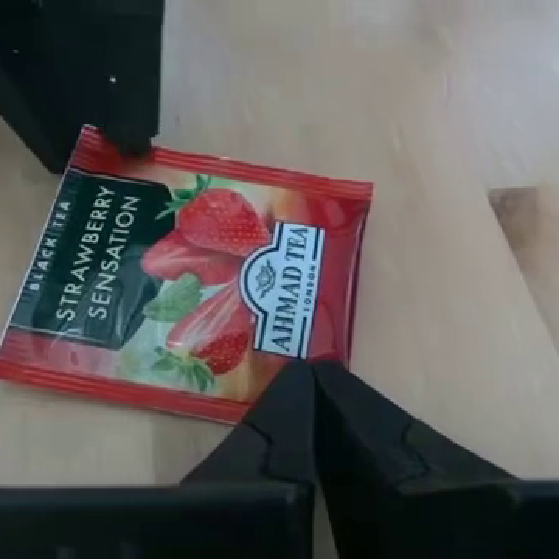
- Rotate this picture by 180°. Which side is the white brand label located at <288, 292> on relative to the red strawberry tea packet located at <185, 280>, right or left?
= left
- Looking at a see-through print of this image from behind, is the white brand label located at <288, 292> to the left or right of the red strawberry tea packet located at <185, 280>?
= left
